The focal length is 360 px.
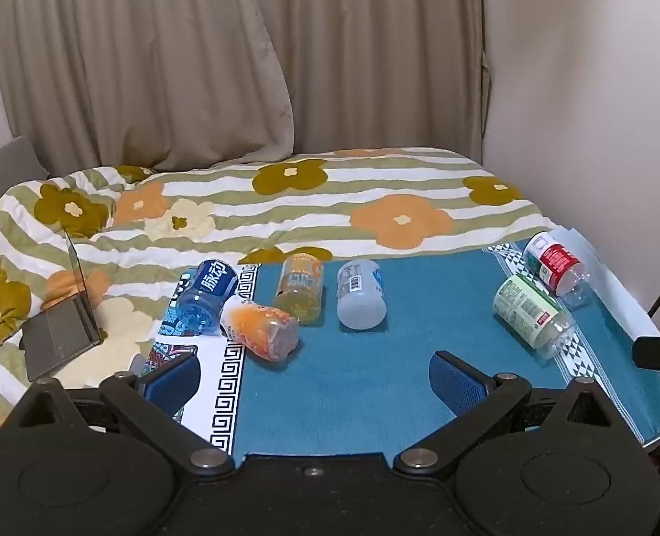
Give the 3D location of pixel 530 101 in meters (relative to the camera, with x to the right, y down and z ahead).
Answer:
(0.756, -0.624, 1.074)

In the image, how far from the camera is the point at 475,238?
2.912 ft

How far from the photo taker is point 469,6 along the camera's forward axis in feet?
3.76

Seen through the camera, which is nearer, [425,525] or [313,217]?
[425,525]

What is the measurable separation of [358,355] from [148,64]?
147.7 centimetres

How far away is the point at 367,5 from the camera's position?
1.14 metres

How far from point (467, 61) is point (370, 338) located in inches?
57.32

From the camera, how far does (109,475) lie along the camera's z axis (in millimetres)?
47

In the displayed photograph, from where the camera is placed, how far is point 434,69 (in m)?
1.36

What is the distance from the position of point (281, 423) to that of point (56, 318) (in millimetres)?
758

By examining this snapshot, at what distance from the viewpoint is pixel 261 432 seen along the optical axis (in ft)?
1.09

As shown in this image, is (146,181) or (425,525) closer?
(425,525)

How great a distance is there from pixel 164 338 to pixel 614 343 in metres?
0.62

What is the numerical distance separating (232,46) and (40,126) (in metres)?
0.99

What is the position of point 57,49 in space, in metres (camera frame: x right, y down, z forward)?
(-1.147, -0.947, 0.963)

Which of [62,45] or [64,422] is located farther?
[62,45]

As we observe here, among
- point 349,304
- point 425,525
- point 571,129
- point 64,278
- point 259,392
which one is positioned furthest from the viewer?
point 571,129

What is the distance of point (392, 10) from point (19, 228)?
1.62m

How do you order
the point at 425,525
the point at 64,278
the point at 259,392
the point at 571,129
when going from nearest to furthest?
the point at 425,525
the point at 259,392
the point at 64,278
the point at 571,129

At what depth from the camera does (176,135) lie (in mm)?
1390

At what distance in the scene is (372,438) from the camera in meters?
0.32

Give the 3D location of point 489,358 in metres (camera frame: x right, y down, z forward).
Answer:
(0.193, 0.107, 0.389)

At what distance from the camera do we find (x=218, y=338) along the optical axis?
436mm
